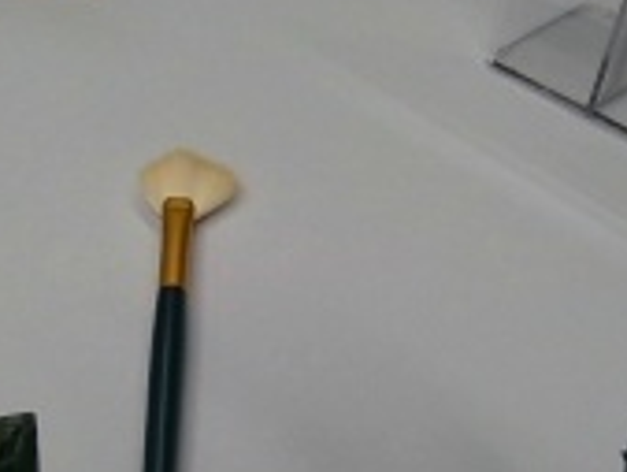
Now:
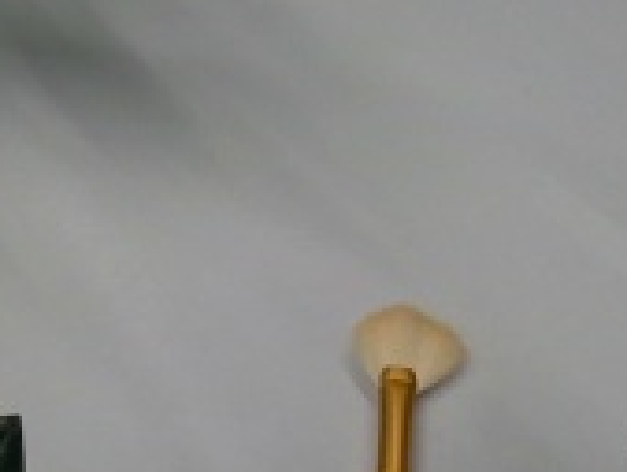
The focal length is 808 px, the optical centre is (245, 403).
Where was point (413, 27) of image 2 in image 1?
out of view
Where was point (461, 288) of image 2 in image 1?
[239, 141]
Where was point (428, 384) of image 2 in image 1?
[206, 211]
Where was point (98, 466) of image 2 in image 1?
out of view
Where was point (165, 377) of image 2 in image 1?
out of view
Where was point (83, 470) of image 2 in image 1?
out of view
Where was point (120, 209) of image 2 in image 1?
out of view
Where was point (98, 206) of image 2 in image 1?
out of view
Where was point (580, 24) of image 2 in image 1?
out of view
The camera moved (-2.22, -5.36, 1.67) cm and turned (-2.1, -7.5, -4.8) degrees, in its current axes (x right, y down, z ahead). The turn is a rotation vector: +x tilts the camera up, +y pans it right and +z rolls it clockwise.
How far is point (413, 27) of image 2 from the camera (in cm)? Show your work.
Match in image 1: out of view, so can't triangulate
Estimated depth ≈ 29.3 cm
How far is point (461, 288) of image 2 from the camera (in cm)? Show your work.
Match in image 1: (239, 141)
Lens distortion: small
Corrected for the turn = (239, 141) rotated by (2.1, 7.5, 4.8) degrees = (370, 110)
Parallax in y = 110 - 288 = -178 px
Pixels from centre = 110 - 403 = -293 px
Depth = (focal length · move down - pixels from centre · move ahead) / parallax = (808 · (-5.36) - (-293) · 1.67) / (-178) = (-4330.88 - (-489.31)) / (-178) = -3841.57 / (-178) = 21.6 cm
